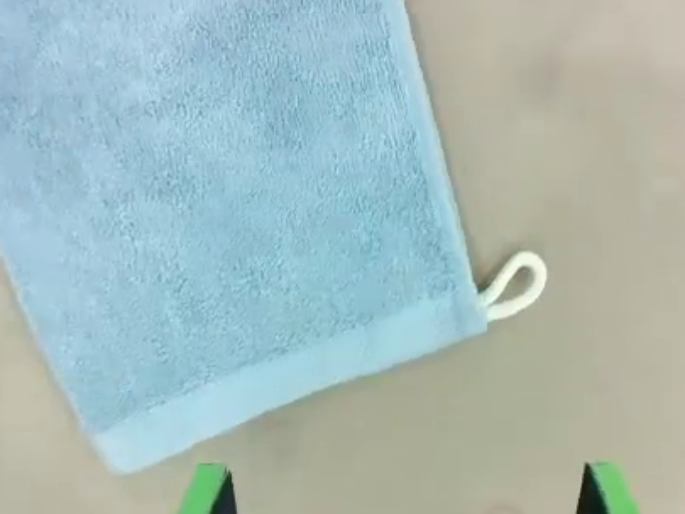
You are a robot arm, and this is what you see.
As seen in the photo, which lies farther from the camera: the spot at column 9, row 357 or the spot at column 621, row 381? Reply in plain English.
Of the spot at column 9, row 357 and the spot at column 621, row 381, the one sitting further away is the spot at column 621, row 381.

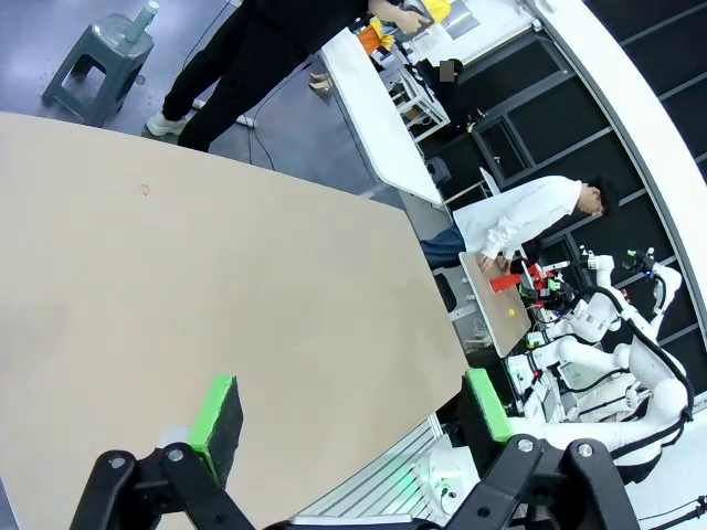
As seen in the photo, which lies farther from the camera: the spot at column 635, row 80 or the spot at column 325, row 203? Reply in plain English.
Of the spot at column 635, row 80 and the spot at column 325, row 203, the one sitting further away is the spot at column 635, row 80.

